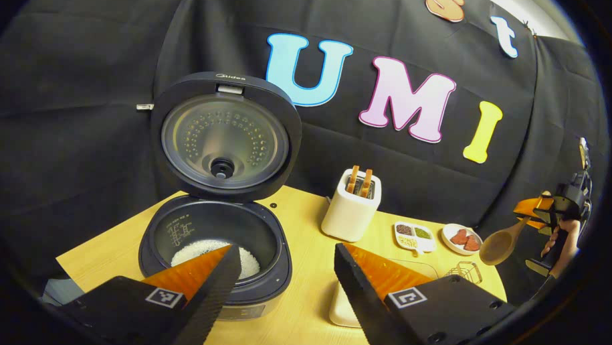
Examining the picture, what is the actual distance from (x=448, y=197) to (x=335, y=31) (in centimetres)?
90.9

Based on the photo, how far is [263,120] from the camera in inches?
11.58

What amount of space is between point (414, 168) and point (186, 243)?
797 mm

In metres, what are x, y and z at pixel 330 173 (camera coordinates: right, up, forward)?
(0.100, -0.007, 0.854)

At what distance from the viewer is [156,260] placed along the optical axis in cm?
21.7

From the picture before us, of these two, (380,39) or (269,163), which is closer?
(269,163)

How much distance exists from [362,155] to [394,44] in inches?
20.53

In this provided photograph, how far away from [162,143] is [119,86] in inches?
26.47

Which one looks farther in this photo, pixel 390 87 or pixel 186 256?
pixel 390 87

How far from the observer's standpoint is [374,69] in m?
0.695

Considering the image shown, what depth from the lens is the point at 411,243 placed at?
1.938 ft

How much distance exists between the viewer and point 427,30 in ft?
1.900

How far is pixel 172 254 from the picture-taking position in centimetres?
32.2

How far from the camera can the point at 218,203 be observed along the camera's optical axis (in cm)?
37.8

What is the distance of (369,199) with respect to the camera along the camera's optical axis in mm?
551

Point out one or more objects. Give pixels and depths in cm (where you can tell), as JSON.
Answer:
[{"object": "small divided dish", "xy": [414, 236], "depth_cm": 62.9}, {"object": "cream container", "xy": [341, 309]}, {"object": "dark rice cooker", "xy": [261, 289], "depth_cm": 24.3}, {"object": "wire stand", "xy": [466, 271]}, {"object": "white box", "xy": [352, 210], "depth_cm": 53.6}, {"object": "wooden spoon", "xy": [499, 242]}]

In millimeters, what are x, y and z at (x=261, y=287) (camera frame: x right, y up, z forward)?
(-54, -177, 246)

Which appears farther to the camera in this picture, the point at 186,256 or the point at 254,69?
the point at 254,69
